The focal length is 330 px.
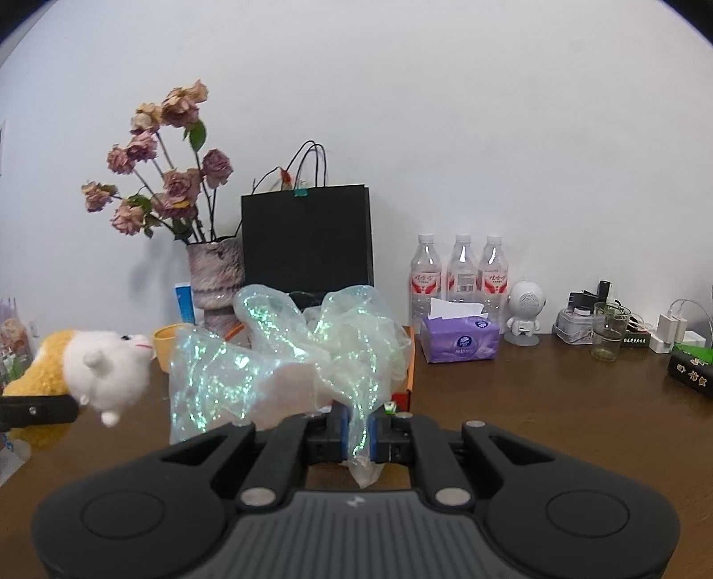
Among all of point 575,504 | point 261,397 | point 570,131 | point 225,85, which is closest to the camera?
point 575,504

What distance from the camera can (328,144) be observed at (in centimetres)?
65.6

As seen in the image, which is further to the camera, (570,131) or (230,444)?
(570,131)

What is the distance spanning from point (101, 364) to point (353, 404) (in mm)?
148

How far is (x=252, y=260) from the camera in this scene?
64.0 centimetres

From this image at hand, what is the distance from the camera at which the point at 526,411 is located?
43.4 cm

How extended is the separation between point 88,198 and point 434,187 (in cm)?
76.9

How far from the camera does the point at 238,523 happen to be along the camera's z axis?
1.84 inches

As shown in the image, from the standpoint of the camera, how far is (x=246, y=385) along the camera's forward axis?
0.132 metres

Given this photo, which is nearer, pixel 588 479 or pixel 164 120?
pixel 588 479

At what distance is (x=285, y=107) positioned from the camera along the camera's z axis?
635 millimetres

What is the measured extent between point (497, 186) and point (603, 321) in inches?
14.61

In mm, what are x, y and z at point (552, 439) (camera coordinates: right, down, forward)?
(260, 158, 367)

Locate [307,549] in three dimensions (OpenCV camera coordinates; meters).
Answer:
(-0.008, 0.035, 0.042)

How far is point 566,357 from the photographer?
1.913ft

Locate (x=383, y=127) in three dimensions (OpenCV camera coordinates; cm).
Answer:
(5.7, -42.1, 62.7)

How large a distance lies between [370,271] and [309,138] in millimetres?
340

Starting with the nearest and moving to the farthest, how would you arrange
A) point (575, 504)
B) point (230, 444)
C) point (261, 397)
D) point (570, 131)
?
point (575, 504) → point (230, 444) → point (261, 397) → point (570, 131)

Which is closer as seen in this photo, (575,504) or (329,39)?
(575,504)

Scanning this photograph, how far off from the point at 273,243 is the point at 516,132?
58.0 centimetres

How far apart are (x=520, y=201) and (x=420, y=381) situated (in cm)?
45.3

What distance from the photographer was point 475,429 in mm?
85

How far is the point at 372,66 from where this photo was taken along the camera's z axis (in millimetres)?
578
